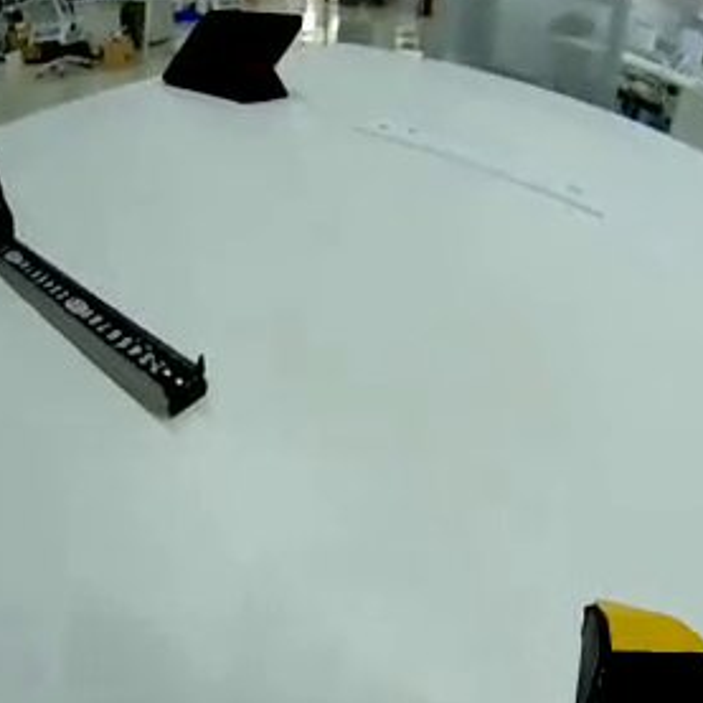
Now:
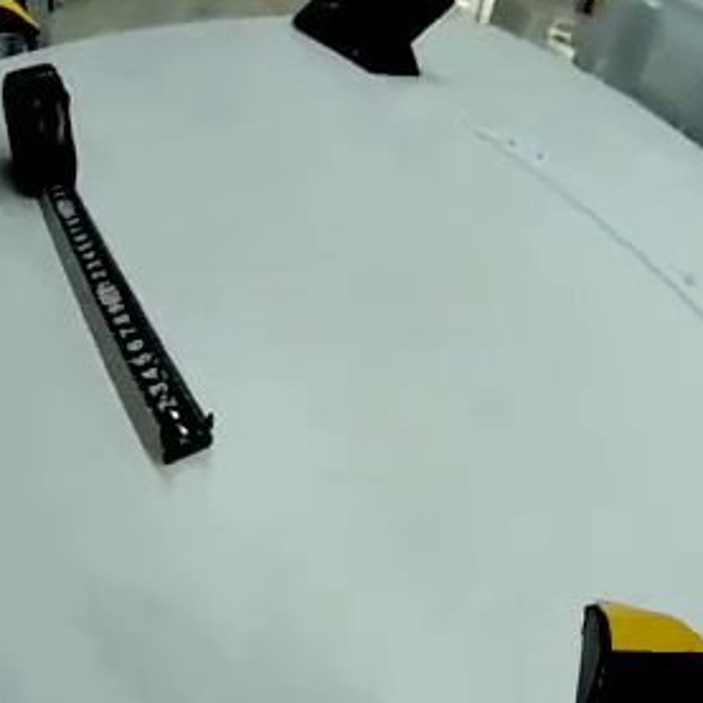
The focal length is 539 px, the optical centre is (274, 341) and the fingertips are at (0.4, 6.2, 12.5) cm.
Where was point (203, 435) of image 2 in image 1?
[198, 380]
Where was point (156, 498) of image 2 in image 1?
[164, 447]
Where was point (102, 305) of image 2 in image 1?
[74, 314]
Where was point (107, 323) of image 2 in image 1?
[84, 326]
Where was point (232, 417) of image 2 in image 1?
[215, 368]
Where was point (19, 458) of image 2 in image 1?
[28, 448]
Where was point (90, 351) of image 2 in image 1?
[70, 352]
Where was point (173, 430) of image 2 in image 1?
[172, 384]
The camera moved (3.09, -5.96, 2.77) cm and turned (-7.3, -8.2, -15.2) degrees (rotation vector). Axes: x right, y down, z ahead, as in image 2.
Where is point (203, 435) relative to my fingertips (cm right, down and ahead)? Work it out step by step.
Same point in image 1: (198, 380)
Lens distortion: small
Corrected for the turn = (198, 380) rotated by (7.3, 8.2, 15.2) degrees = (276, 301)
Disparity in y = 301 - 435 = -134 px
Pixels from centre = 301 - 341 = -40 px
Depth = (focal length × move down - pixels from centre × move ahead) / disparity = (539 × (-5.96) - (-40) × 2.77) / (-134) = (-3212.44 - (-110.8)) / (-134) = -3101.64 / (-134) = 23.1 cm
Right of the camera = (x - centre x) × depth / focal length = (203 - 274) × 23.1 / 539 = -3.0 cm
Down from the camera = (y - centre y) × depth / focal length = (435 - 341) × 23.1 / 539 = 4.0 cm
From the fingertips = (right, down, depth) - fingertips = (-3.0, 4.0, 23.1) - (0.4, 6.2, 12.5) = (-3.4, -2.2, 10.6) cm
Between the fingers? no
